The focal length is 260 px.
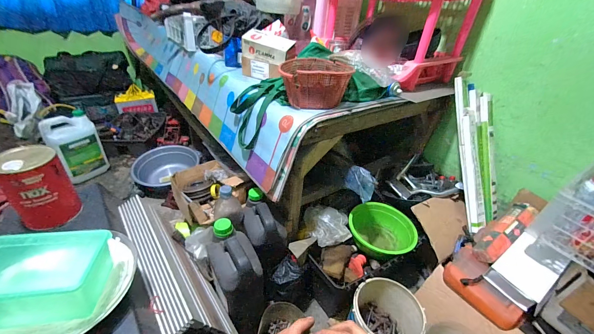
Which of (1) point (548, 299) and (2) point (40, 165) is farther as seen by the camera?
(1) point (548, 299)

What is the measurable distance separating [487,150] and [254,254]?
2.799 feet

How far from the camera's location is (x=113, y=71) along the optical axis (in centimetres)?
165.5

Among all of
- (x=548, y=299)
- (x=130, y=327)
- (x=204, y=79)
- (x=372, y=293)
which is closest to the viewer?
(x=130, y=327)

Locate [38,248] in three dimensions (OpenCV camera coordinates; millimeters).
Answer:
(-403, 127, 408)

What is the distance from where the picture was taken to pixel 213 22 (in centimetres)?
95.0

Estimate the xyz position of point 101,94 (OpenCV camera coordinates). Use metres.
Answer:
(-1.233, -0.462, 1.656)

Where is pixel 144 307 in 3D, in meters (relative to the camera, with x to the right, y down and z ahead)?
(-0.275, 0.254, 0.474)

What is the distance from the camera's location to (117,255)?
463 mm

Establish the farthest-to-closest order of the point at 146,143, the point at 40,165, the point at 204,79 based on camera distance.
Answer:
the point at 146,143 > the point at 204,79 > the point at 40,165

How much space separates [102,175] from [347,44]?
1296 millimetres

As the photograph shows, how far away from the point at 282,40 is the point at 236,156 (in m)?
0.411

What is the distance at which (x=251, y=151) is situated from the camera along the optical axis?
2.518ft

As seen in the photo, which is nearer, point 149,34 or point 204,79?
point 204,79

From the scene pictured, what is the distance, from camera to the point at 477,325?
27.83 inches

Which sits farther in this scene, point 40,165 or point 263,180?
point 263,180

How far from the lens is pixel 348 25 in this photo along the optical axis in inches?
44.60

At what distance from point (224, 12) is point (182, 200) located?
674 mm

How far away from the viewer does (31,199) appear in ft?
1.633

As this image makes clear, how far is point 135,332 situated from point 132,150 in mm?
1277

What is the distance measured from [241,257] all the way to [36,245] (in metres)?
0.359

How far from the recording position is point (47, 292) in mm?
341

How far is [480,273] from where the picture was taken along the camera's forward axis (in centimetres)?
72.5
